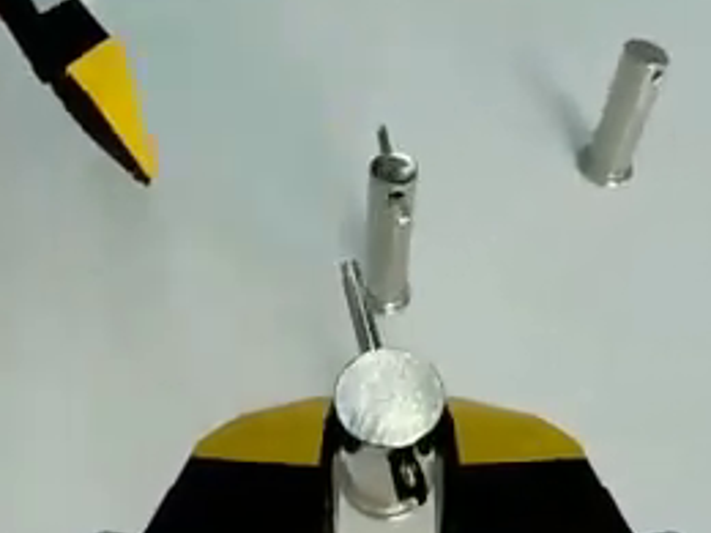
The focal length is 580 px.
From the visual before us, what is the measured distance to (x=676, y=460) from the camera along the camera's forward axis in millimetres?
162

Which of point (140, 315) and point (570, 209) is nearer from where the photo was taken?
point (140, 315)

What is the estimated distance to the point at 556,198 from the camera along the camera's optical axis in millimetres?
233

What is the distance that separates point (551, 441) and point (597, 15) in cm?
33.0

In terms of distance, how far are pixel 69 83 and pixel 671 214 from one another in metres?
0.241

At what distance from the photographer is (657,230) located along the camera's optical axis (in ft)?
0.724

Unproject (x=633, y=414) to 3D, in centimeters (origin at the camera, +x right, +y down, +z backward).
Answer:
(9.0, 5.3, -17.4)

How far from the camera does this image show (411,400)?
0.110 metres

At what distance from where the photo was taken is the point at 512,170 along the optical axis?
0.243 meters

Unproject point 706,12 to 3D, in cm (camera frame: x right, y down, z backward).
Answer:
(26.5, -17.6, -34.4)

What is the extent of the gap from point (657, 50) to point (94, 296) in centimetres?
23.5

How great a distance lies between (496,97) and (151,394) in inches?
8.26

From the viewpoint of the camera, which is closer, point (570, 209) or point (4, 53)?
point (570, 209)

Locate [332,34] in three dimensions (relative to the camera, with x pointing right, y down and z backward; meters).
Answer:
(-0.013, -0.131, -0.311)

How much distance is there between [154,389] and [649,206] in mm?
209

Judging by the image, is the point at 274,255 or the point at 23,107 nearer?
the point at 274,255

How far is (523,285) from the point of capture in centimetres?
20.7

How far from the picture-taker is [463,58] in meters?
0.295

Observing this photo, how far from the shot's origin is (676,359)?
0.185 m

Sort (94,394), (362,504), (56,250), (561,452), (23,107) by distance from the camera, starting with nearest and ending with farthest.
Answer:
(561,452)
(362,504)
(94,394)
(56,250)
(23,107)

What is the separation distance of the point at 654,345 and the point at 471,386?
0.070 metres

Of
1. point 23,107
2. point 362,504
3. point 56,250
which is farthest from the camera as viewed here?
point 23,107

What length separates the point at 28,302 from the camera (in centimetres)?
19.9
